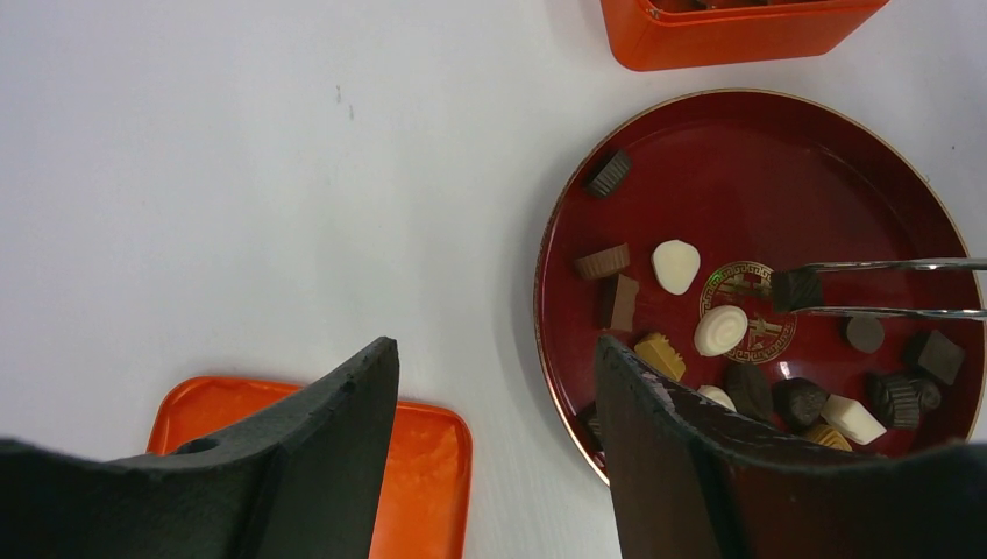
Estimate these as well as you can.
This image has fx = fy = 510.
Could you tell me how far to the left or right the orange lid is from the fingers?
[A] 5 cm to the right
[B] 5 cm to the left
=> [B]
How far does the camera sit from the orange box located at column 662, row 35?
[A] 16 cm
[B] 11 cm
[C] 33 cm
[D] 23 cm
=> [C]
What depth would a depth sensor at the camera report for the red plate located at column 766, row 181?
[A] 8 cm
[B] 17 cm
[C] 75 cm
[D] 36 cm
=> [D]
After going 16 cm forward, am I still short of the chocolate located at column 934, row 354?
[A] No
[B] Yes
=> [A]
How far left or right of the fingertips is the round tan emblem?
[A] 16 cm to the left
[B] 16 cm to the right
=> [B]
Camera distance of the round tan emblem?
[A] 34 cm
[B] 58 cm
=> [A]
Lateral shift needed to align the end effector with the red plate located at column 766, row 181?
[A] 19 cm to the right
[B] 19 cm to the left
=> [A]
